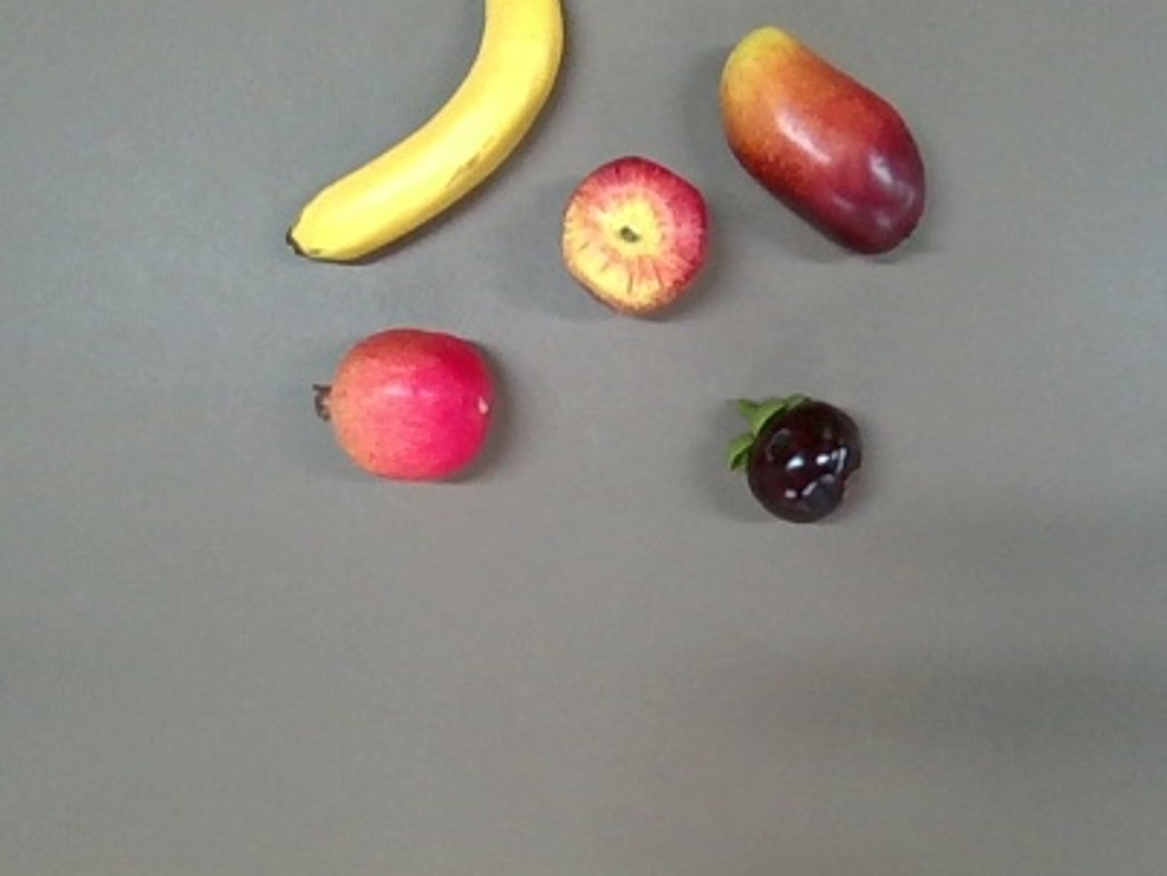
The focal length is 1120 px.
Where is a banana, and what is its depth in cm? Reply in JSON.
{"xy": [362, 215], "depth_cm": 55.0}
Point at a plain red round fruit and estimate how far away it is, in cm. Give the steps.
Pixel: (405, 403)
Edges: (319, 403), (492, 403)
Apparent size = 492 - 319 = 173 px
Real size: about 8.5 cm
Depth = focal length * real size / apparent size = 1120 * 8.5 / 173 = 55.0 cm
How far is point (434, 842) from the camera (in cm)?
63.5
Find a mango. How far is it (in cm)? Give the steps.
Pixel: (816, 137)
Edges: (725, 69), (920, 215)
Apparent size = sqrt((920 - 725)^2 + (215 - 69)^2) = 244 px
Real size: about 11.5 cm
Depth = focal length * real size / apparent size = 1120 * 11.5 / 244 = 52.8 cm
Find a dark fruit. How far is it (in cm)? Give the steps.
Pixel: (798, 455)
Edges: (732, 446), (857, 471)
Apparent size = sqrt((857 - 732)^2 + (471 - 446)^2) = 127 px
Real size: about 6.3 cm
Depth = focal length * real size / apparent size = 1120 * 6.3 / 127 = 55.6 cm
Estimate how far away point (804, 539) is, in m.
0.601
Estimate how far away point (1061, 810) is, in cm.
61.9
